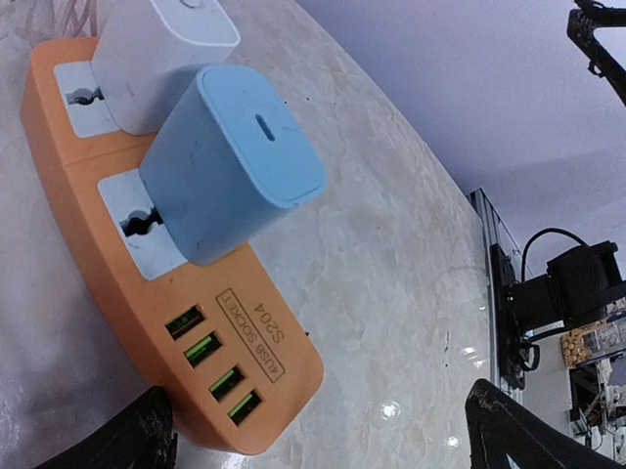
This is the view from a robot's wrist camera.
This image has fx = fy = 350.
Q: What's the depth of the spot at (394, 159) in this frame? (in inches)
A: 12.4in
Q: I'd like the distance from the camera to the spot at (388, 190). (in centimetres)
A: 28.1cm
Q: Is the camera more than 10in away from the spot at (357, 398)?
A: nope
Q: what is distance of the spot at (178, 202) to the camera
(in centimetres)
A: 8.8cm
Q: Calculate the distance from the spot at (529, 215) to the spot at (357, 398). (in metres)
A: 0.532m
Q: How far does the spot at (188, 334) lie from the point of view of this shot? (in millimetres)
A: 91mm
